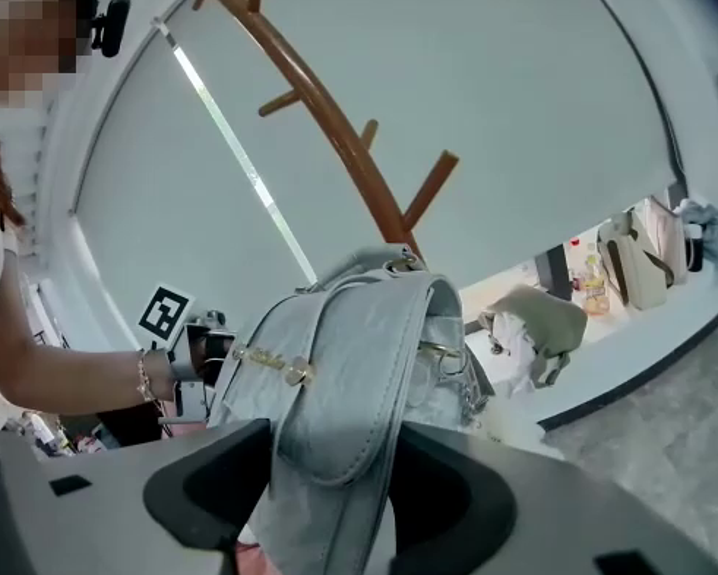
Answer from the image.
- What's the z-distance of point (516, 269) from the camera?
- Approximately 30.9 inches.
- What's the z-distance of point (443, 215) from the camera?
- Approximately 26.9 inches.
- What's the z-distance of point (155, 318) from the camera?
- Approximately 7.0 inches.
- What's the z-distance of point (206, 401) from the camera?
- Approximately 7.3 inches.
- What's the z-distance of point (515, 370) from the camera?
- Approximately 22.6 inches.
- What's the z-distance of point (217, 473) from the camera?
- Approximately 2.0 inches.
